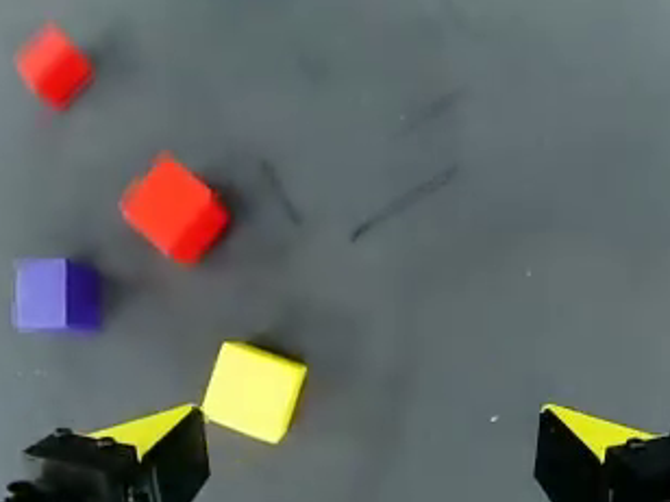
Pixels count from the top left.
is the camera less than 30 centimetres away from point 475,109 Yes
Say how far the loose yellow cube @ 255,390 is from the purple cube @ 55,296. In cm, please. 9.5 centimetres
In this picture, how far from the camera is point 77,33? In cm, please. 23.6 centimetres
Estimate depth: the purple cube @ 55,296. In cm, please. 16.7 centimetres
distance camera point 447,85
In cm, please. 21.5 centimetres
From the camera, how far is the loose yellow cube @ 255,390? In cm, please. 15.5 centimetres
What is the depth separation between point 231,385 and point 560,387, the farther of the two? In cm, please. 2.4 centimetres
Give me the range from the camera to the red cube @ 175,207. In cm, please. 17.3 centimetres
